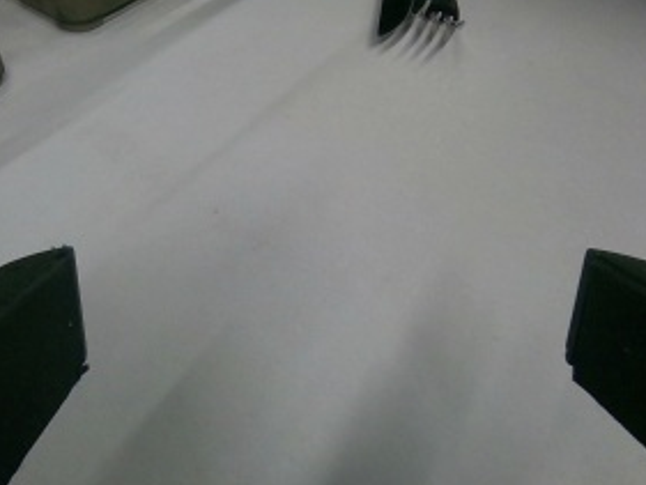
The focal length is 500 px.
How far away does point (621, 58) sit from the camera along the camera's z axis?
0.806ft

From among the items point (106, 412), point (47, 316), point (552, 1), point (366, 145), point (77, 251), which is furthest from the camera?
point (552, 1)

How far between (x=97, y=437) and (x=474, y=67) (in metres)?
0.201

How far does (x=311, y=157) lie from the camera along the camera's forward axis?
0.171 metres

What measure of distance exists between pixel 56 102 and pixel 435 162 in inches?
5.33

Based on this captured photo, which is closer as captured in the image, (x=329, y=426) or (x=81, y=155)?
(x=329, y=426)

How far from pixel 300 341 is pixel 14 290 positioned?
78 millimetres

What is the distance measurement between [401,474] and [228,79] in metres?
0.146

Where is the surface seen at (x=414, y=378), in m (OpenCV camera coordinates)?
(0.023, 0.035, 0.132)

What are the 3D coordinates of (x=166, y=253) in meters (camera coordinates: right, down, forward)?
(-0.045, 0.003, 0.139)

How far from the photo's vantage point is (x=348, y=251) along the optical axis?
0.496 ft

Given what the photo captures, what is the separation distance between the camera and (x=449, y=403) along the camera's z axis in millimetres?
130

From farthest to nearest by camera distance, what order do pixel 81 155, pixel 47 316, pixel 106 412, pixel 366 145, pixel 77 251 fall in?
1. pixel 366 145
2. pixel 81 155
3. pixel 77 251
4. pixel 106 412
5. pixel 47 316

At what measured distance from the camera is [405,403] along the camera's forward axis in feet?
0.419

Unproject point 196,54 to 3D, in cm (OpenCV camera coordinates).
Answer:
(-5.0, -7.5, 19.3)

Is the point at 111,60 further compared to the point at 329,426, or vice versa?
the point at 111,60

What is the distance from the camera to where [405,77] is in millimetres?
207

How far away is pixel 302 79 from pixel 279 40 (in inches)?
1.04

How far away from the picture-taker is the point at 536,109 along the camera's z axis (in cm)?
21.0

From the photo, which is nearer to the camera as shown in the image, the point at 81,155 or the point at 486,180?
the point at 81,155

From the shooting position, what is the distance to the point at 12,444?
65 millimetres

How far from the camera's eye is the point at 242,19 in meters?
0.212

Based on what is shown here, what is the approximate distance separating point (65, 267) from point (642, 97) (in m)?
0.247
